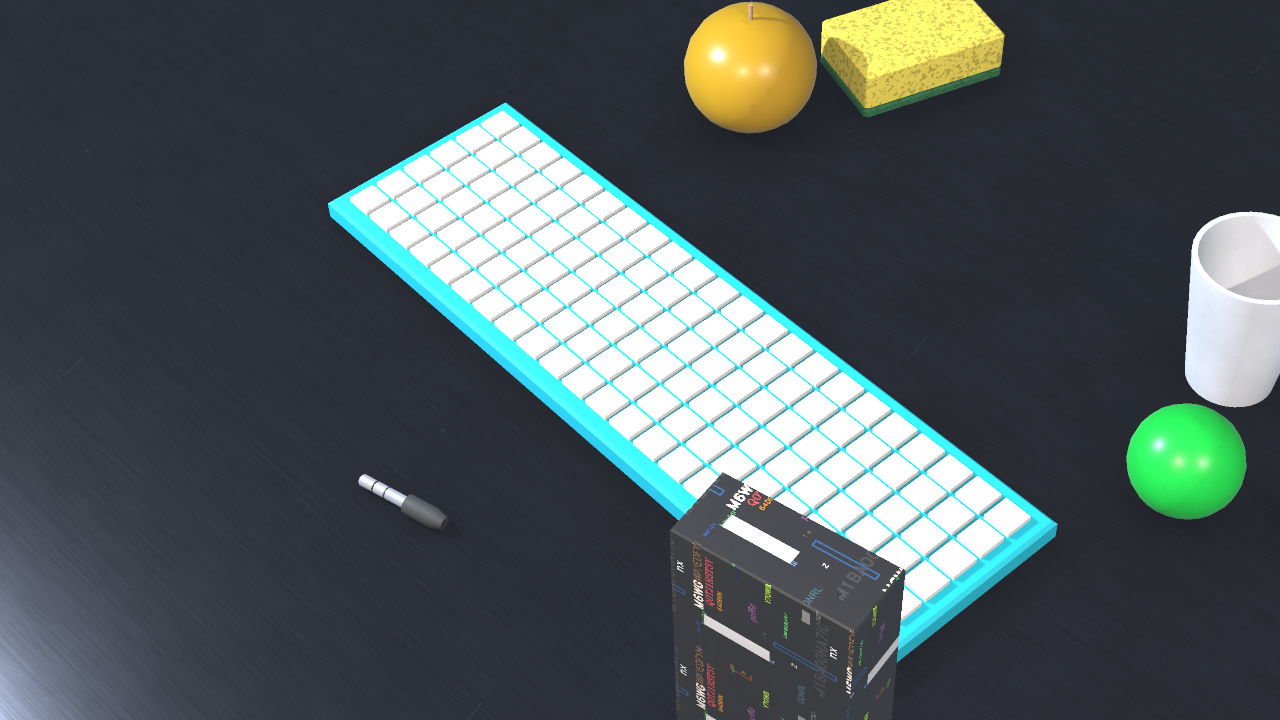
What distance is there between the ball @ column 1186, row 461 and the sponge @ column 910, row 51? Report lengths in centimetres.
=> Approx. 34.9 cm
Work out how far the cup @ column 1229, row 321 is from the keyboard @ column 681, row 360. Report lengths in centimetres.
=> Approx. 27.8 cm
Could you estimate how far the cup @ column 1229, row 321 is from the camera? Report lengths in centimetres.
=> Approx. 103.2 cm
does the keyboard @ column 681, row 360 sit further than 70 cm away from the lens
=> Yes
